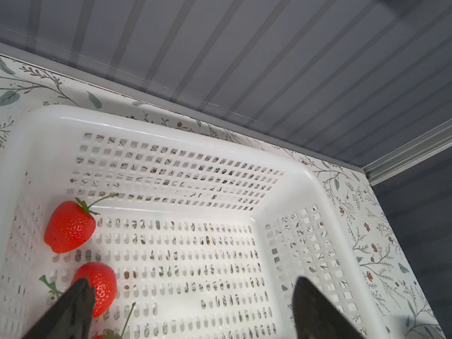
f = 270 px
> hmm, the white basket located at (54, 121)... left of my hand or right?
Measured against the claw, the white basket lies left.
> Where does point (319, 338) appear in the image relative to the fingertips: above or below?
In the image, point (319, 338) is below the fingertips.
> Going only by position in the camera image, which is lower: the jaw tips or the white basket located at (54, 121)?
In the camera image, the jaw tips appear lower than the white basket located at (54, 121).
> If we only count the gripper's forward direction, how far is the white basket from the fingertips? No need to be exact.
The forward offset of the white basket from the gripper's fingertips along the gripper's pointing direction is 5in.
